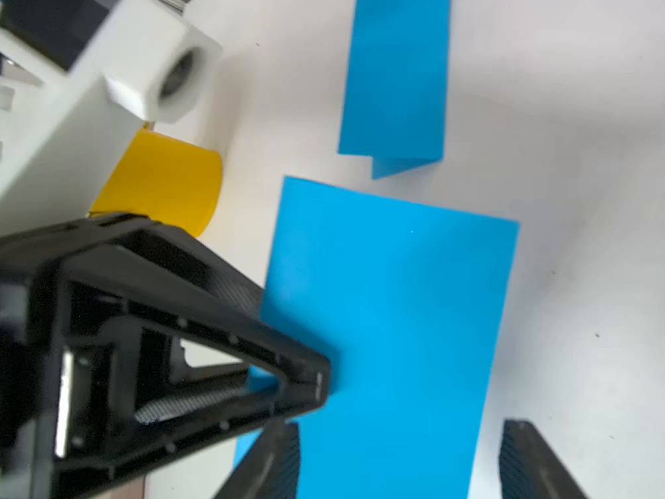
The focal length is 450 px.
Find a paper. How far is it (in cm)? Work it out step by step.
Position in the image: (397, 68)
Endpoints: (349, 66), (447, 72)
Size in pixels = sqrt((447 - 349)^2 + (72 - 66)^2) = 98 px
Real size ≈ 5.8 cm
Depth = focal length * real size / size in pixels = 450 * 5.8 / 98 = 26.6 cm
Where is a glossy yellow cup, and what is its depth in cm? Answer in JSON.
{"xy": [164, 184], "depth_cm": 41.6}
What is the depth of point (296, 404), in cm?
13.9
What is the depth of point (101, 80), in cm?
13.7
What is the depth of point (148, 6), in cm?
13.7
